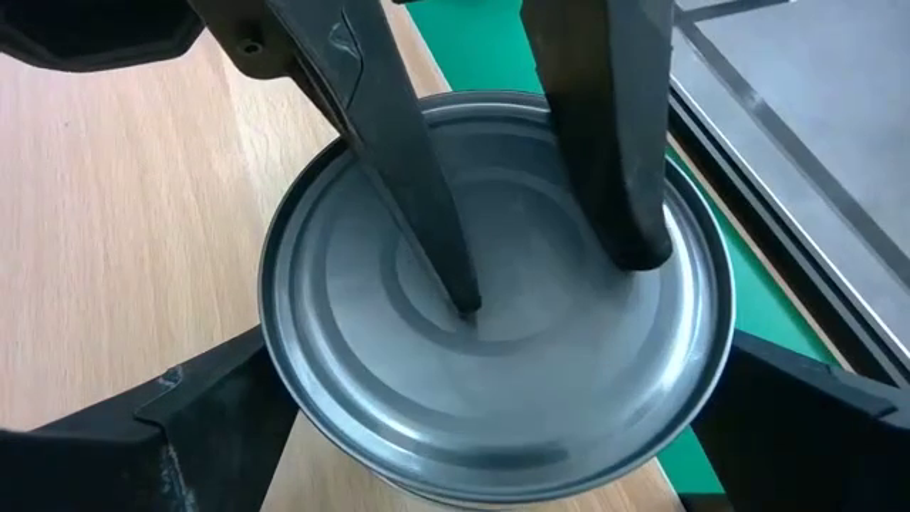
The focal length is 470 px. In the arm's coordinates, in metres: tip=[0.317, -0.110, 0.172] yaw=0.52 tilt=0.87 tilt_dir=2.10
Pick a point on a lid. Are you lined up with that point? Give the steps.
Lid: at (504, 407)
Where the gripper would land, going straight down: (497, 334)
Offset right in the image: about -0.001 m
Offset up in the image: about -0.022 m
Image right, in the arm's axes = (cos(yaw), sin(yaw)) = (cos(0.52), sin(0.52)) = (0.868, 0.497)
Image up, in the arm's axes = (-sin(yaw), cos(yaw)) = (-0.497, 0.868)
Move = offset right * image right + offset up * image up = -0.001 * (0.868, 0.497) + (-0.022) * (-0.497, 0.868) = (0.010, -0.020) m
New position = tip + move = (0.317, -0.110) + (0.010, -0.020) = (0.327, -0.130) m
Distance to move = sqrt(0.010^2 + (-0.020)^2) = 0.022 m
Lined up (within 0.02 m)? 0.022 >= 0.02, so no
